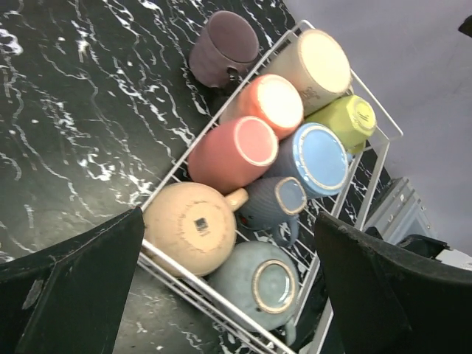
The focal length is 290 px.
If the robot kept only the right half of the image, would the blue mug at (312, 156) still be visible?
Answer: yes
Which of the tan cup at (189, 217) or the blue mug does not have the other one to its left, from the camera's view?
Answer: the tan cup
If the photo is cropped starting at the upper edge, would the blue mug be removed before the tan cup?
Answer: yes
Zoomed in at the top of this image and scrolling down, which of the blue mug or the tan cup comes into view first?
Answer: the blue mug
